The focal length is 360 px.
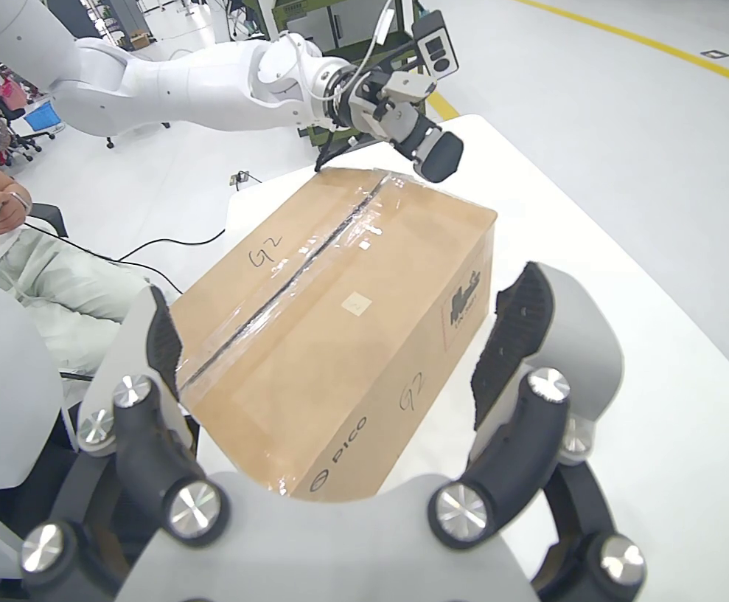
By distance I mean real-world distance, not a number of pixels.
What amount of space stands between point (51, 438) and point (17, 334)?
379 mm

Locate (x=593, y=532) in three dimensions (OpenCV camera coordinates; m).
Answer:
(0.044, 0.045, 0.070)

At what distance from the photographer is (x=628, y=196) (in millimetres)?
1324

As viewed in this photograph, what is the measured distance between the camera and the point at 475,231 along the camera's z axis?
323 mm

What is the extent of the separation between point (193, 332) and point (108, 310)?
703 millimetres

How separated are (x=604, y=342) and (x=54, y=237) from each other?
46.83 inches

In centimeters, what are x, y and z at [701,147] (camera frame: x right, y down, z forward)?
(142.7, -63.8, 140.4)

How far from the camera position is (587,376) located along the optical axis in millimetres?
77

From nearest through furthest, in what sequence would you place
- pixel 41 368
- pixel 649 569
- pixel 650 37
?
pixel 649 569 → pixel 41 368 → pixel 650 37

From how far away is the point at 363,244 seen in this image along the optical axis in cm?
34.2

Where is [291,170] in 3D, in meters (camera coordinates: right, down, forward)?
(-0.440, -0.741, 1.926)

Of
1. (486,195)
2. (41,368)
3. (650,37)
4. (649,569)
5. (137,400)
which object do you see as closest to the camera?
(137,400)

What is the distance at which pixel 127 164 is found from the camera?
8.031 ft

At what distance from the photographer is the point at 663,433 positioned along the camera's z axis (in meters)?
0.334

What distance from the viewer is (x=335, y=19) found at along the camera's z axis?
63.99 inches

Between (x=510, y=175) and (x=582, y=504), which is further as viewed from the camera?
(x=510, y=175)

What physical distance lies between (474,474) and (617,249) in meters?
0.520

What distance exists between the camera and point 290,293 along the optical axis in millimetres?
320

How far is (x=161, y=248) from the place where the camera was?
1.687m

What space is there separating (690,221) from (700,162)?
38.6 centimetres

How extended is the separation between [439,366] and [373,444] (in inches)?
4.29

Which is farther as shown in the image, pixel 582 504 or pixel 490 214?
pixel 490 214
